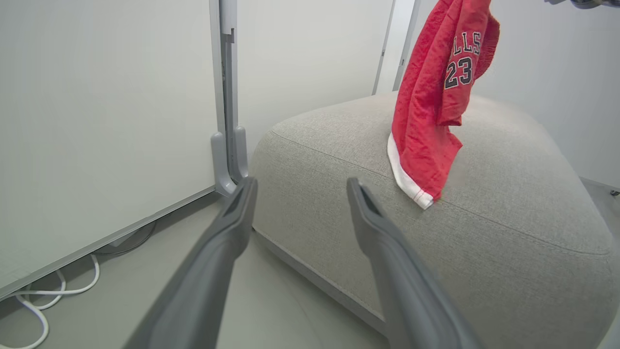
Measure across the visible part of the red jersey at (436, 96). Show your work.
Physical size ≈ 9.6 cm
Edges: (401, 84), (466, 107)
Apparent size = sqrt((466 - 401)^2 + (107 - 84)^2) = 69 px
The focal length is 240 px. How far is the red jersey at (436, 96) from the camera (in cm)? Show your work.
Depth = focal length * physical size / apparent size = 240 * 9.6 / 69 = 33.4 cm
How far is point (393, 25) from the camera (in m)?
1.248
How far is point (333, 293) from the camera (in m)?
0.438
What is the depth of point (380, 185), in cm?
32.0
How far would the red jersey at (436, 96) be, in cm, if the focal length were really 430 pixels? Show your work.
Depth = focal length * physical size / apparent size = 430 * 9.6 / 69 = 59.8 cm
